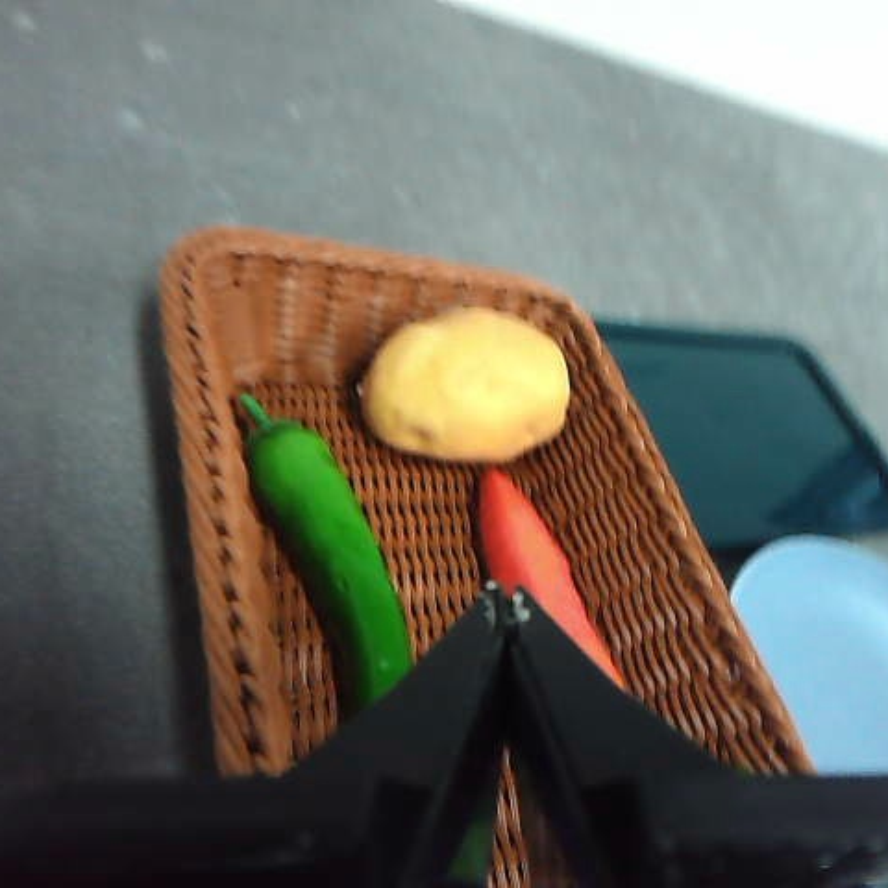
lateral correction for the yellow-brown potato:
1.6 cm left
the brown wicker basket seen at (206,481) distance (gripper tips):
15.2 cm
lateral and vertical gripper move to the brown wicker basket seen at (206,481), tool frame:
9.0 cm left, then 2.8 cm down
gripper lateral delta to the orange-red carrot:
1.1 cm right
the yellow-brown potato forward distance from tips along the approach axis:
20.2 cm
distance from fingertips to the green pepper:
16.6 cm
